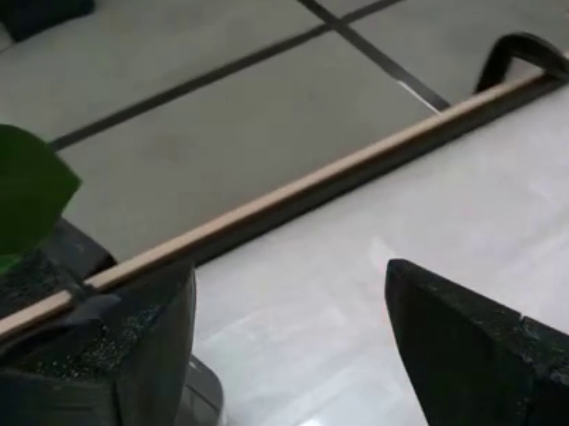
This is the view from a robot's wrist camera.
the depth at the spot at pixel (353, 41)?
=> It's roughly 2.04m from the lens.
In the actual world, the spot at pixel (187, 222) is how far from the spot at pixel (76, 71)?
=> That's roughly 1.04m.
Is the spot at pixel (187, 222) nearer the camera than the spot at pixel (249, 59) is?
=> Yes
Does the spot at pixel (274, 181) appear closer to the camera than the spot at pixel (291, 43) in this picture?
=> Yes
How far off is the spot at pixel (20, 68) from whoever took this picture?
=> Close to 2.02m.
